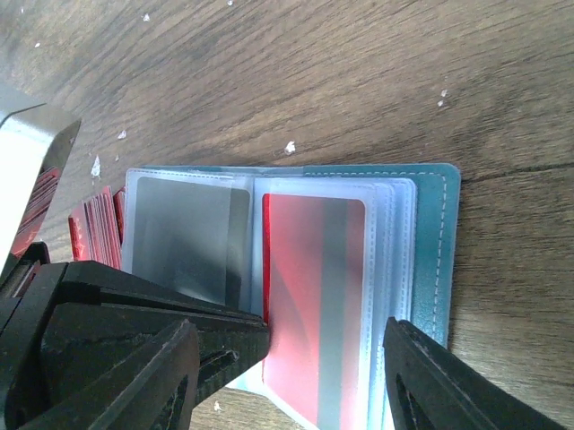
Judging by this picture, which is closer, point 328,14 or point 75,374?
point 75,374

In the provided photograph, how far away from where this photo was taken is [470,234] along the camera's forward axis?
4.33 inches

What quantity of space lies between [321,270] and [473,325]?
0.05 meters

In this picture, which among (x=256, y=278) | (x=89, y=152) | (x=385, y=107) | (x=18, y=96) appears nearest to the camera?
(x=18, y=96)

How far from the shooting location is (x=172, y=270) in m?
0.16

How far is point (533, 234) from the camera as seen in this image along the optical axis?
0.10m

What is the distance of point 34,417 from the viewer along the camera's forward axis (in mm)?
91

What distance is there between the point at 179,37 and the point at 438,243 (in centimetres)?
17.7

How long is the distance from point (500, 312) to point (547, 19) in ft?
0.28

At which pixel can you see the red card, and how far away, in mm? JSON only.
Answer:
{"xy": [314, 296], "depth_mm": 127}

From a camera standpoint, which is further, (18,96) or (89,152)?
(89,152)

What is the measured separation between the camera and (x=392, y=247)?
0.11m

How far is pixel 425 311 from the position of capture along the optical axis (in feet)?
0.36

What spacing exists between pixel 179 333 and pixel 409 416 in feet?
0.19

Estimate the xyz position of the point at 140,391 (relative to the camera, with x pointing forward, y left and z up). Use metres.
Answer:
(0.064, 0.027, -0.033)

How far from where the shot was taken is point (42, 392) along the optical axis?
0.10 m

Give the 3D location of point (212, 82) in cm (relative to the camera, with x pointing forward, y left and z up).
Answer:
(18.1, 3.8, 6.9)

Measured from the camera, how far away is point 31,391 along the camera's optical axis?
90mm
